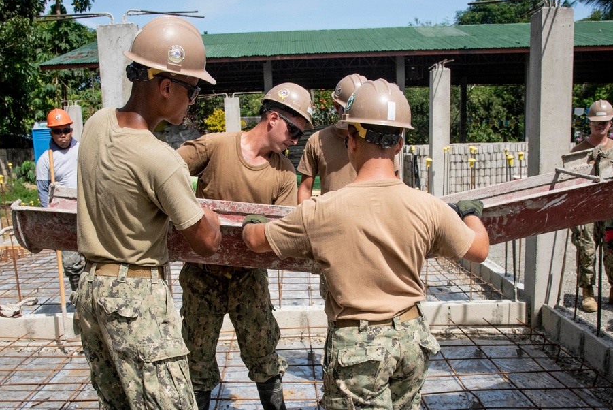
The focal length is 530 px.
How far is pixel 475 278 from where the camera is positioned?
5.85 metres

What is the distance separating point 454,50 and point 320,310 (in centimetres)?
1058

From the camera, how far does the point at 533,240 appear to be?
4246 millimetres

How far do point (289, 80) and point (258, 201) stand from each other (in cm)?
1524

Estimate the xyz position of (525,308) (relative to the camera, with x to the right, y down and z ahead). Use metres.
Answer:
(1.78, 0.84, 4.34)

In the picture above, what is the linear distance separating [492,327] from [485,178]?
26.8 ft

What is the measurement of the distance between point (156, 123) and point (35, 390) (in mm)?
2423

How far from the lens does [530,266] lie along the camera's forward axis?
170 inches

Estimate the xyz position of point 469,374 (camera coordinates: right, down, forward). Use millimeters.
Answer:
(1075, 1118, 3520)

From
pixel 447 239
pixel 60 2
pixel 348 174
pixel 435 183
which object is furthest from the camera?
pixel 60 2

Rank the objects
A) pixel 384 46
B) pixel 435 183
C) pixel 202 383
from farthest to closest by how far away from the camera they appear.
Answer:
pixel 384 46, pixel 435 183, pixel 202 383

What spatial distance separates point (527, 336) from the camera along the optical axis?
4.14 meters

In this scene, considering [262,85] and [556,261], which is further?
[262,85]

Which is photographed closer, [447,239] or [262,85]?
[447,239]

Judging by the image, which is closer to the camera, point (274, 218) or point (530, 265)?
point (274, 218)

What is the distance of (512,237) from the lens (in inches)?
93.2

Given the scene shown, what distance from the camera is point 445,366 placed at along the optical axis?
3.66m

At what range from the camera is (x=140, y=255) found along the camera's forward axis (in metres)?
1.84

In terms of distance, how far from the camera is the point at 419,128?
23145 millimetres

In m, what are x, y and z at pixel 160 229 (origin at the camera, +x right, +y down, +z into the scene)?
(-0.52, 0.09, 1.88)

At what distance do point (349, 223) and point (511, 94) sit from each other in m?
25.1

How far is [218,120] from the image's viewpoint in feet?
59.9

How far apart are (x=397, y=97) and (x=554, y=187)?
6.24 ft
